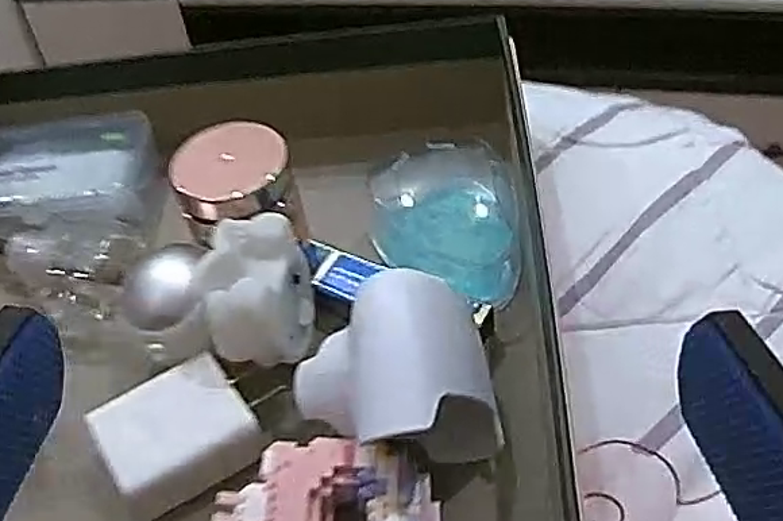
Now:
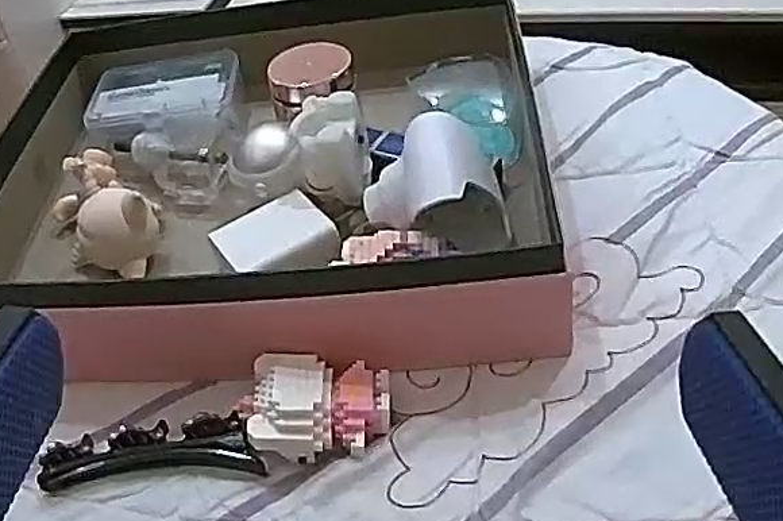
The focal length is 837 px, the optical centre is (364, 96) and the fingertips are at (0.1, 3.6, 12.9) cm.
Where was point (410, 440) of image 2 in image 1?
out of view
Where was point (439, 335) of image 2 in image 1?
out of view
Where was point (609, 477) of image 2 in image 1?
out of view
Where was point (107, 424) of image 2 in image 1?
out of view
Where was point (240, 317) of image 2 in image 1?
out of view
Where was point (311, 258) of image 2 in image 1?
[220, 475]
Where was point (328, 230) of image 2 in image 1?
[246, 426]
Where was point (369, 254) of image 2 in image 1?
[299, 483]
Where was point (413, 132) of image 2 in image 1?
[370, 294]
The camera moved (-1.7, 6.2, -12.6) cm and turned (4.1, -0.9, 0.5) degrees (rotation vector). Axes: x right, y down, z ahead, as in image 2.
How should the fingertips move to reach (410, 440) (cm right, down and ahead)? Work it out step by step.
Same point in image 1: out of view, so can't triangulate
Estimated depth ≈ 29.2 cm
Right of the camera ≈ 1.7 cm
Down from the camera ≈ 12.8 cm
From the fingertips = (right, down, depth) − fingertips = (1.7, 12.8, 29.2) − (0.1, 3.6, 12.9) = (1.6, 9.2, 16.3) cm
Is that point where the fingertips would close? no
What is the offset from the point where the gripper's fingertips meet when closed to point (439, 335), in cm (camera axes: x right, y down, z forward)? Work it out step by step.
Same point in image 1: out of view, so can't triangulate
Estimated depth ≈ 31.1 cm
Right of the camera ≈ 2.9 cm
Down from the camera ≈ 9.2 cm
From the fingertips = (right, down, depth) − fingertips = (2.9, 9.2, 31.1) − (0.1, 3.6, 12.9) = (2.8, 5.6, 18.2) cm
Is that point where the fingertips would close? no
